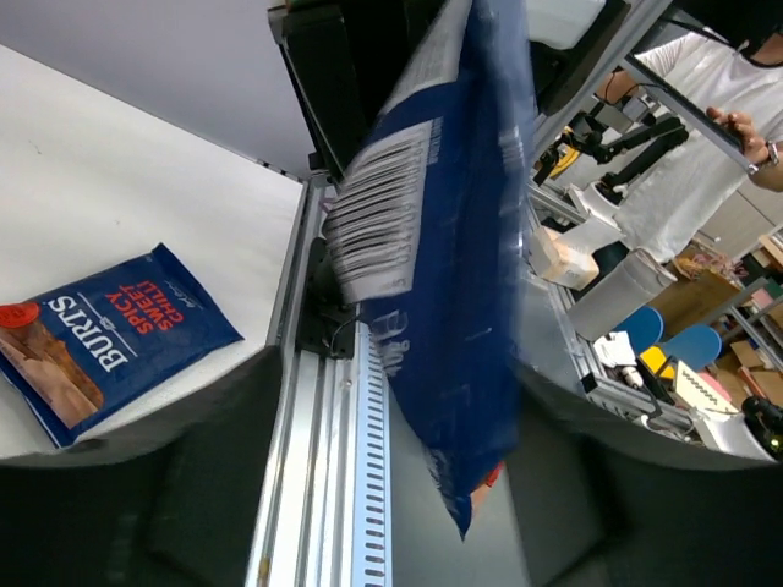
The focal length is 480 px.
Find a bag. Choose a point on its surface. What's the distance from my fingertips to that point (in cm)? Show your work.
Where the fingertips would meet: at (387, 360), depth: about 14.9 cm
Bag: at (96, 341), depth: about 39.1 cm
Ahead = object depth - fingertip depth = 39.1 - 14.9 = 24.2 cm
Right of the fingertips: about -24.4 cm
Down from the fingertips: about 1.7 cm
Straight-line distance = sqrt(ahead^2 + right^2 + down^2) = sqrt(24.2^2 + (-24.4)^2 + 1.7^2) = 34.4 cm
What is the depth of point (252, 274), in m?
0.57
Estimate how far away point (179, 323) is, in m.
0.45
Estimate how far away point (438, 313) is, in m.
0.12
